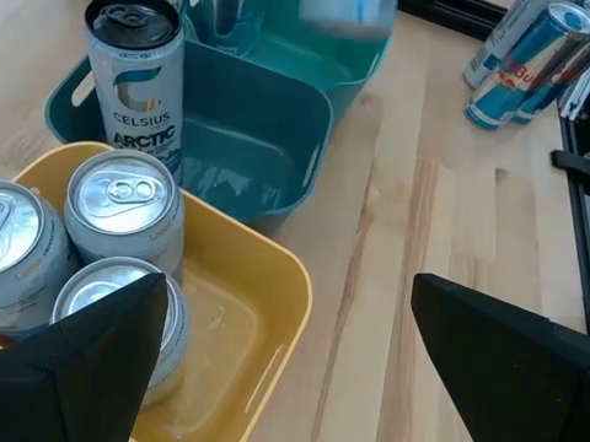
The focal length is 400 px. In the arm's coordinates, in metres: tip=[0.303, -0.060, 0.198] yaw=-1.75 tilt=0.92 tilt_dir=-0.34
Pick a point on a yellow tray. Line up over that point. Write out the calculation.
Yellow tray: at (246, 283)
Where the gripper would land: (216, 401)
Error right in the image ≈ 0.016 m
Error up in the image ≈ 0.081 m
Image right, in the arm's axes = (cos(yaw), sin(yaw)) = (cos(-1.75), sin(-1.75)) = (-0.178, -0.984)
Image up, in the arm's axes = (-sin(yaw), cos(yaw)) = (0.984, -0.178)
Move = error right · image right + error up · image up = 0.016 · (-0.178, -0.984) + 0.081 · (0.984, -0.178) = (0.077, -0.030) m
New position = tip + move = (0.303, -0.060) + (0.077, -0.030) = (0.380, -0.090) m
Length of the move = √(0.077² + (-0.030)²) = 0.083 m
Lined up before the move (within 0.02 m)? 0.083 ≥ 0.02, so no
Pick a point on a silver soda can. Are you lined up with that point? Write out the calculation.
Silver soda can: at (134, 28)
Where the gripper would land: (216, 401)
Error right in the image ≈ -0.073 m
Error up in the image ≈ 0.176 m
Image right, in the arm's axes = (cos(yaw), sin(yaw)) = (cos(-1.75), sin(-1.75)) = (-0.178, -0.984)
Image up, in the arm's axes = (-sin(yaw), cos(yaw)) = (0.984, -0.178)
Move = error right · image right + error up · image up = -0.073 · (-0.178, -0.984) + 0.176 · (0.984, -0.178) = (0.186, 0.041) m
New position = tip + move = (0.303, -0.060) + (0.186, 0.041) = (0.489, -0.019) m
Length of the move = √(0.186² + 0.041²) = 0.190 m
Lined up (within 0.02 m)? 0.190 ≥ 0.02, so no
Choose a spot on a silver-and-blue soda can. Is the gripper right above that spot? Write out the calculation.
Silver-and-blue soda can: at (563, 30)
Where the gripper would land: (216, 401)
Error right in the image ≈ 0.297 m
Error up in the image ≈ 0.313 m
Image right, in the arm's axes = (cos(yaw), sin(yaw)) = (cos(-1.75), sin(-1.75)) = (-0.178, -0.984)
Image up, in the arm's axes = (-sin(yaw), cos(yaw)) = (0.984, -0.178)
Move = error right · image right + error up · image up = 0.297 · (-0.178, -0.984) + 0.313 · (0.984, -0.178) = (0.255, -0.348) m
New position = tip + move = (0.303, -0.060) + (0.255, -0.348) = (0.558, -0.408) m
Length of the move = √(0.255² + (-0.348)²) = 0.431 m
Lined up (within 0.02 m)? 0.431 ≥ 0.02, so no
